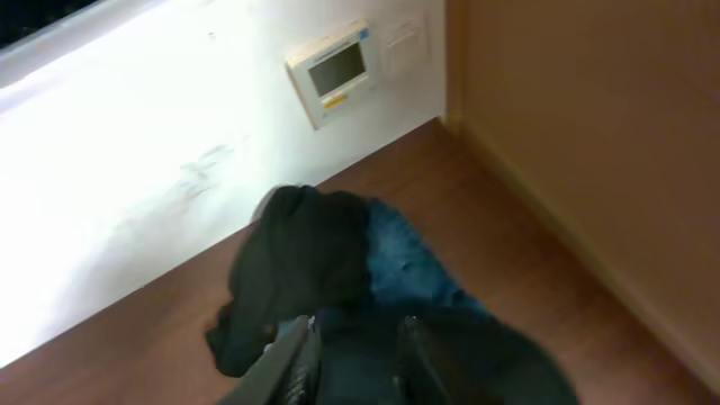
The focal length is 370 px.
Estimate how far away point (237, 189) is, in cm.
59.4
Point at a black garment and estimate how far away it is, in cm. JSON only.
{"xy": [298, 275], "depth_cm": 49.6}
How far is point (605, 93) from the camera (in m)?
0.376
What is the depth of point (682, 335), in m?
0.439
